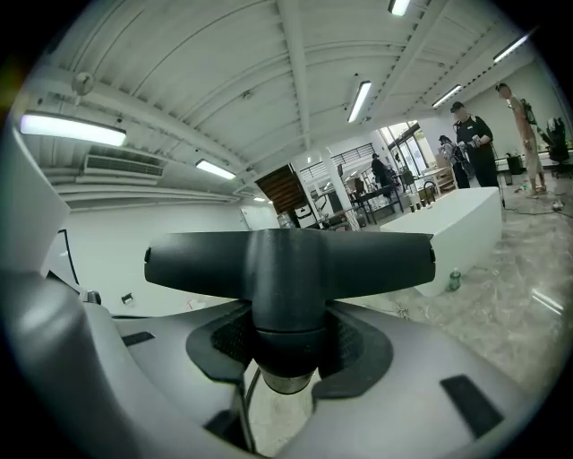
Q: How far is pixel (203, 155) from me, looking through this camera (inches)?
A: 83.5 in
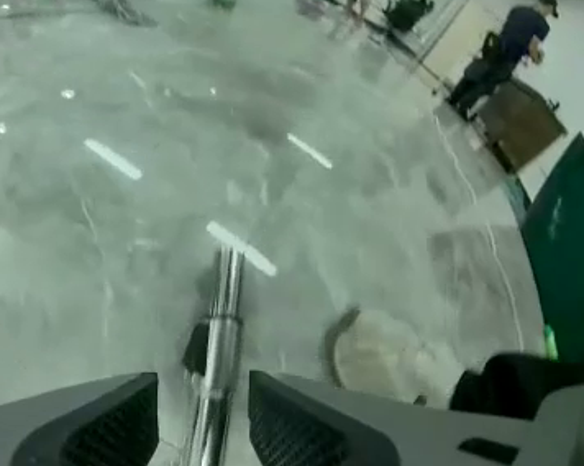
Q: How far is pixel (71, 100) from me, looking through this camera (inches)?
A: 9.8 in
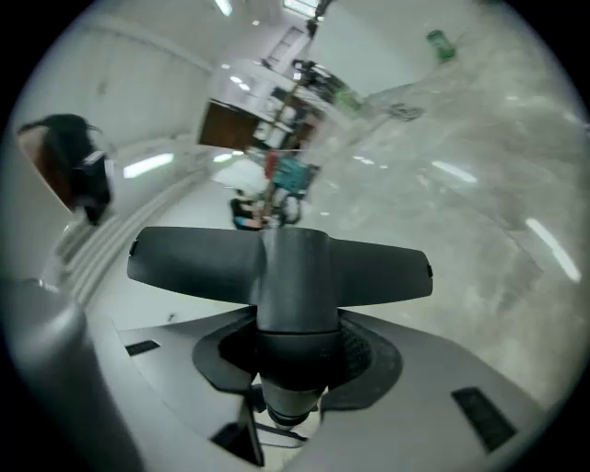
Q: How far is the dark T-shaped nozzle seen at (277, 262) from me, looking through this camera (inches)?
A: 3.3 in
